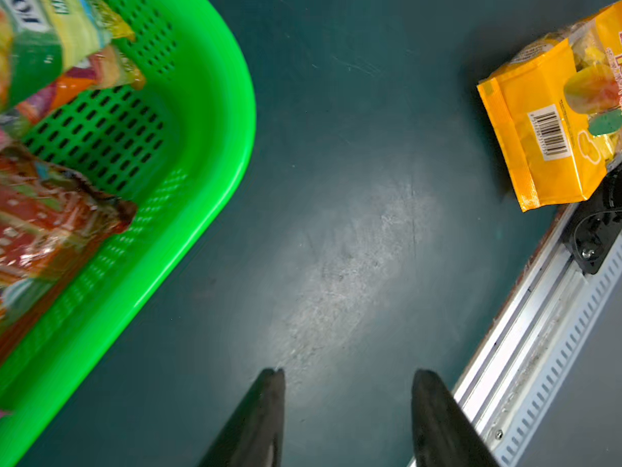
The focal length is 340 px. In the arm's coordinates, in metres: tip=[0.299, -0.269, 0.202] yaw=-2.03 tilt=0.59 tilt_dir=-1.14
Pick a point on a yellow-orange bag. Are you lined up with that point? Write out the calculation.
Yellow-orange bag: at (554, 113)
Where the gripper would land: (258, 263)
Offset right in the image: about 0.239 m
Offset up in the image: about 0.113 m
Image right, in the arm's axes = (cos(yaw), sin(yaw)) = (cos(-2.03), sin(-2.03)) = (-0.443, -0.896)
Image up, in the arm's axes = (-sin(yaw), cos(yaw)) = (0.896, -0.443)
Move = offset right * image right + offset up * image up = 0.239 * (-0.443, -0.896) + 0.113 * (0.896, -0.443) = (-0.005, -0.264) m
New position = tip + move = (0.299, -0.269) + (-0.005, -0.264) = (0.294, -0.533) m
Distance to move = sqrt((-0.005)^2 + (-0.264)^2) = 0.264 m
Lined up (within 0.02 m)? 0.264 >= 0.02, so no
